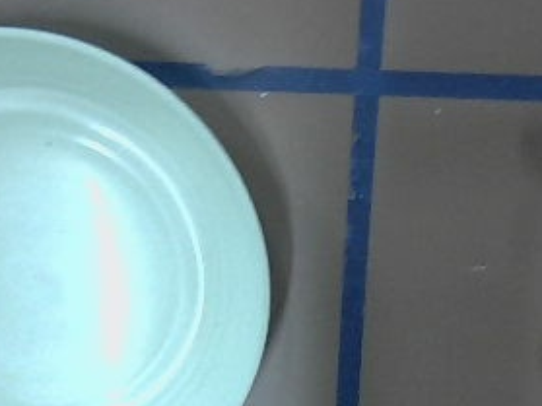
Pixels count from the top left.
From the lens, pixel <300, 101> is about 363 mm away.
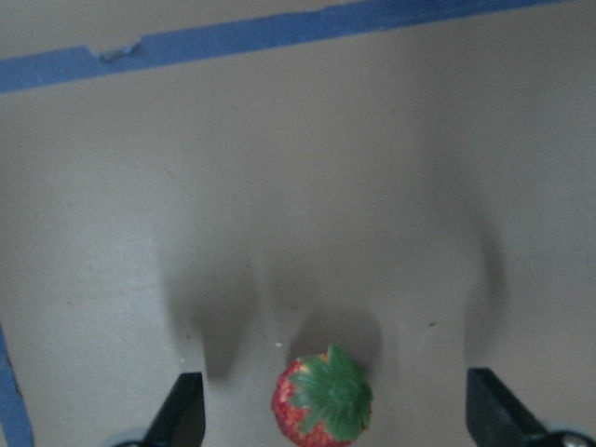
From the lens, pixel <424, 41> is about 143 mm away.
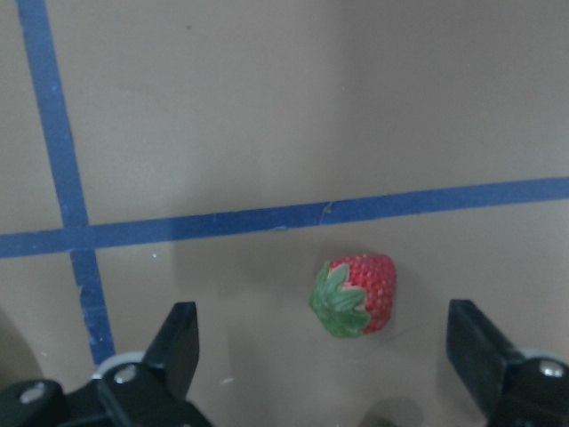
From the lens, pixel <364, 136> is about 165 mm away.
